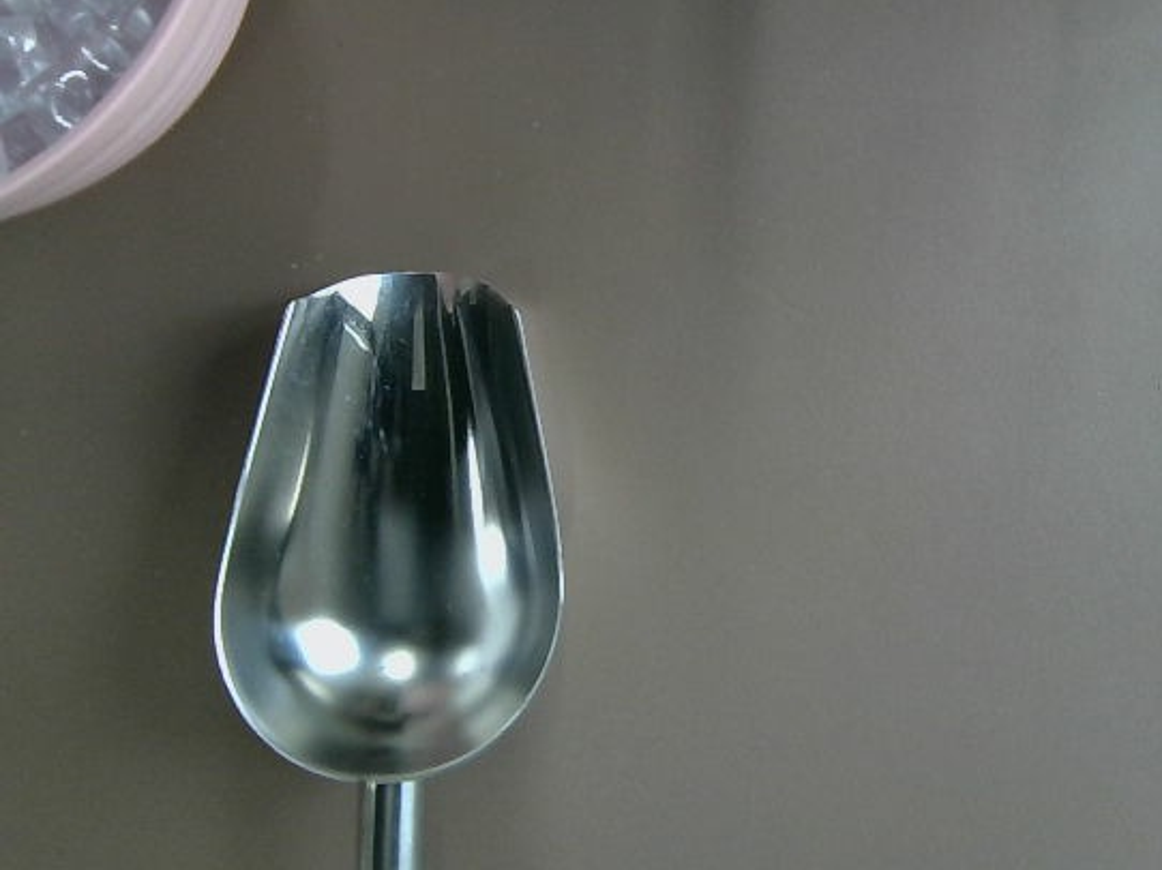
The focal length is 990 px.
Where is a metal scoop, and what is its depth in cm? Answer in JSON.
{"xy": [389, 601], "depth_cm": 29.3}
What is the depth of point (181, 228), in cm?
31.2
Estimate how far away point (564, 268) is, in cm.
31.8
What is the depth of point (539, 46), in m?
0.317
